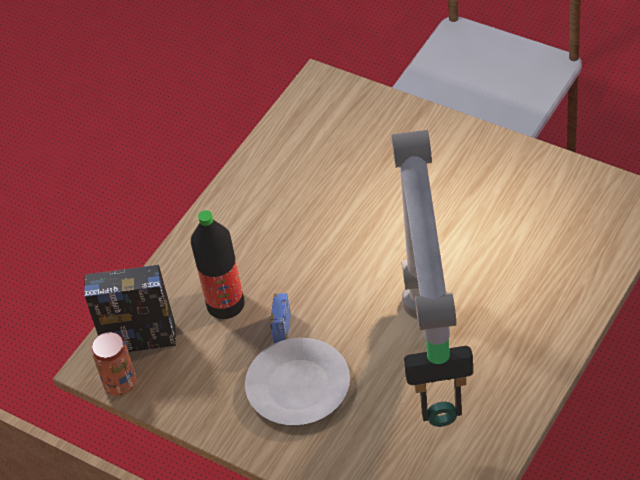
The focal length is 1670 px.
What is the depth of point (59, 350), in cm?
478.2
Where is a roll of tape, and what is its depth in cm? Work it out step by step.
Position in the image: (444, 418)
Edges: (428, 414), (456, 414)
Apparent size = 456 - 428 = 28 px
True size ~ 5.8 cm
Distance = focal length * true size / apparent size = 1670 * 5.8 / 28 = 345.9 cm
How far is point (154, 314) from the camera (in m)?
3.63
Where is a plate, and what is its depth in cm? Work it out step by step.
Position in the image: (297, 381)
Edges: (245, 381), (349, 381)
Apparent size = 349 - 245 = 104 px
True size ~ 22.7 cm
Distance = focal length * true size / apparent size = 1670 * 22.7 / 104 = 364.5 cm
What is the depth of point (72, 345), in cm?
478.9
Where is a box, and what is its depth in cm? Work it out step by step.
Position in the image: (280, 317)
Edges: (277, 341), (283, 293)
Apparent size = sqrt((283 - 277)**2 + (341 - 293)**2) = 48 px
True size ~ 10.8 cm
Distance = focal length * true size / apparent size = 1670 * 10.8 / 48 = 375.8 cm
